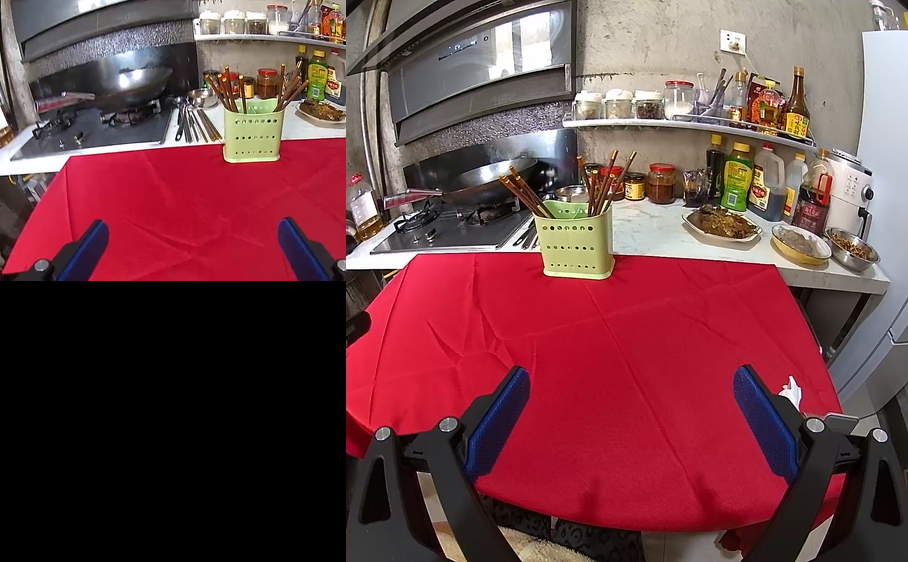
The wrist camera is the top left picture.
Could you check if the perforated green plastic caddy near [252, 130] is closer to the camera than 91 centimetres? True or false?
True
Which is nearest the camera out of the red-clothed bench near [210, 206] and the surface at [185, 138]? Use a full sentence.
The red-clothed bench near [210, 206] and the surface at [185, 138] differ in depth, and the closer of them is the red-clothed bench near [210, 206].
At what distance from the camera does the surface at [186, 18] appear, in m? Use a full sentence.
The range from the camera to the surface at [186, 18] is 0.76 metres.
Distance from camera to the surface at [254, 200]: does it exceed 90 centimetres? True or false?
False
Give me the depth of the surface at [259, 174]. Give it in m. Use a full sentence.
The camera sees the surface at [259, 174] at a depth of 0.44 metres.
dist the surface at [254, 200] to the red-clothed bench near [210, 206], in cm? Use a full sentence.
The estimated distance from the red-clothed bench near [210, 206] to the surface at [254, 200] is 9 centimetres.
